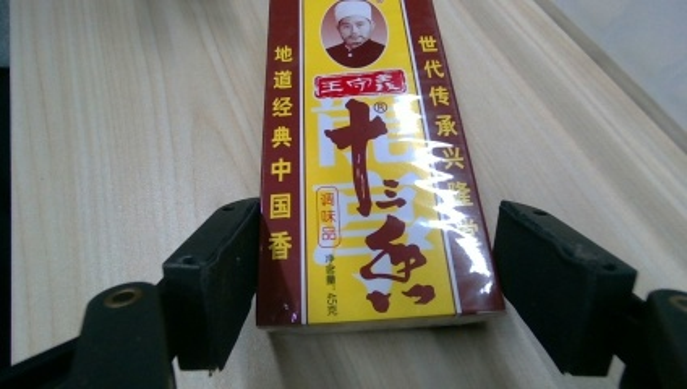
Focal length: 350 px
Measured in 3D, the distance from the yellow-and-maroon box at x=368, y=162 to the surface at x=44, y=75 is 15 cm.
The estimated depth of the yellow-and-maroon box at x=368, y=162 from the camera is 10 cm.
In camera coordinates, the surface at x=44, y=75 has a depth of 15 cm.
